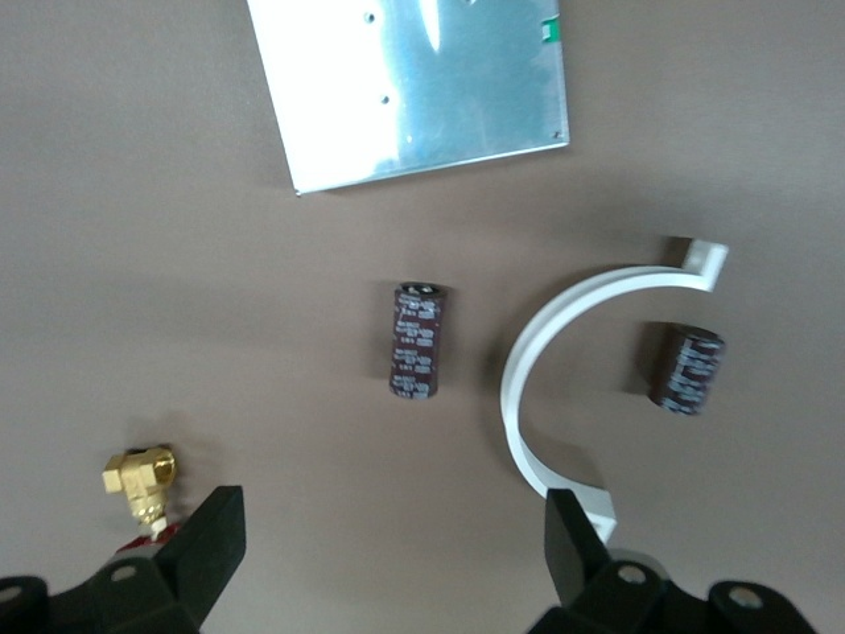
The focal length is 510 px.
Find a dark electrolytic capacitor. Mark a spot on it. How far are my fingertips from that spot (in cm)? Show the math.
Where the fingertips would meet: at (394, 516), depth: about 16.4 cm
Dark electrolytic capacitor: at (417, 303), depth: about 27.3 cm
Forward = object depth - fingertip depth = 27.3 - 16.4 = 10.9 cm
Right of the fingertips: about 0.6 cm
Down from the fingertips: about -7.3 cm
Distance = sqrt(forward^2 + right^2 + down^2) = sqrt(10.9^2 + 0.6^2 + (-7.3)^2) = 13.1 cm
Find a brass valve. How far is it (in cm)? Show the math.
Location: (139, 474)
Edges: (139, 451), (139, 523)
Apparent size = 523 - 451 = 72 px
Real size: about 4.6 cm
Distance from the camera = focal length * real size / apparent size = 510 * 4.6 / 72 = 32.6 cm
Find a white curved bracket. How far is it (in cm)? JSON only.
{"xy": [700, 271], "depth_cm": 27.0}
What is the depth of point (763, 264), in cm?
29.2
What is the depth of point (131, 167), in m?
0.28
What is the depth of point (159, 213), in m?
0.28
